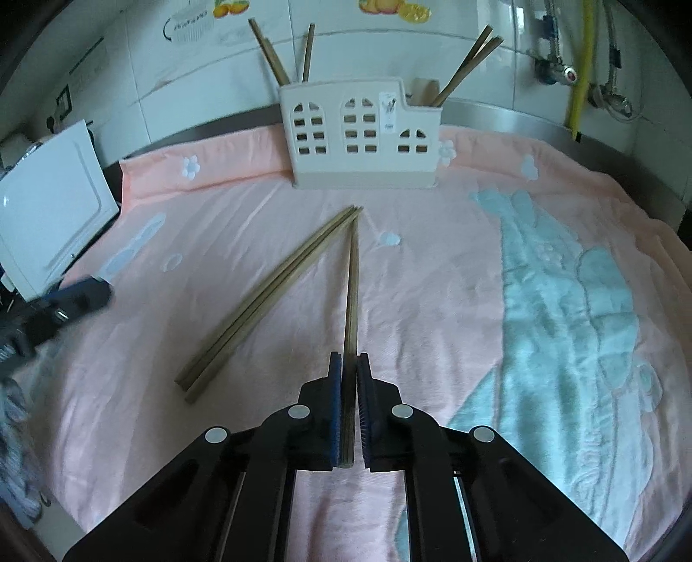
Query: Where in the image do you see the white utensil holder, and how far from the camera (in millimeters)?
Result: column 359, row 143, 278 mm
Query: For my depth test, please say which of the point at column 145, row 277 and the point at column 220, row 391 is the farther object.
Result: The point at column 145, row 277
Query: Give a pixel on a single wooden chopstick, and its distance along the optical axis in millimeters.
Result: column 353, row 281, 191 mm
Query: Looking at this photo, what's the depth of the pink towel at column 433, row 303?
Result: 182 mm
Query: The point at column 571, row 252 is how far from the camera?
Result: 212 mm
